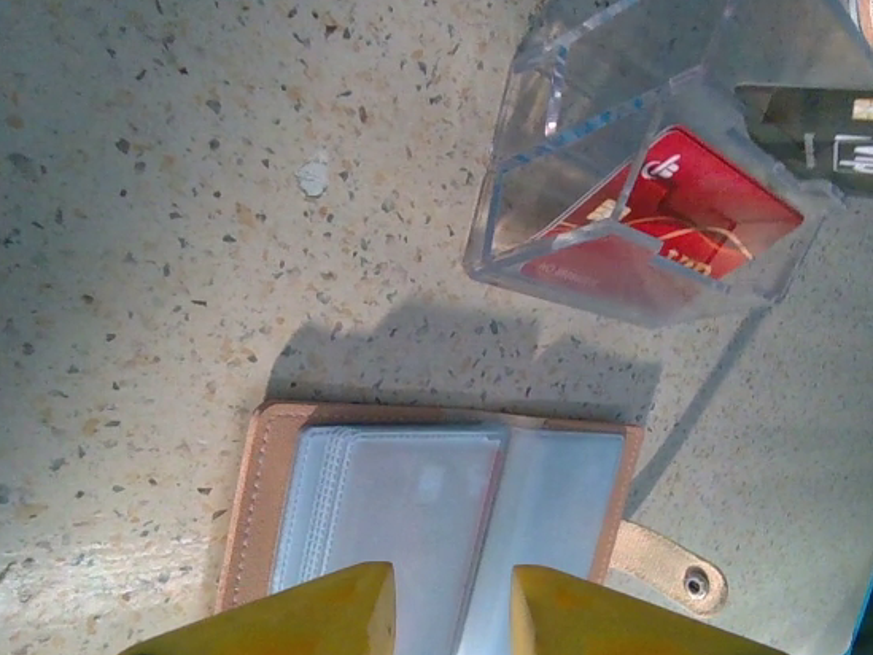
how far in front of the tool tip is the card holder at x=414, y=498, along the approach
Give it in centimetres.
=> Around 6.8 centimetres to go.
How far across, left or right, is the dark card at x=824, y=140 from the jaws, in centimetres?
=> My estimate is 8.8 centimetres to the right.
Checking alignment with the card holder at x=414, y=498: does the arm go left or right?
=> Looks like left.
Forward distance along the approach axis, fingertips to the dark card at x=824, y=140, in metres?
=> 0.089 metres along the approach axis.
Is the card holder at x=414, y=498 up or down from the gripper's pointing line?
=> It's down.
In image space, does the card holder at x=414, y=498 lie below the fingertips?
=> No.
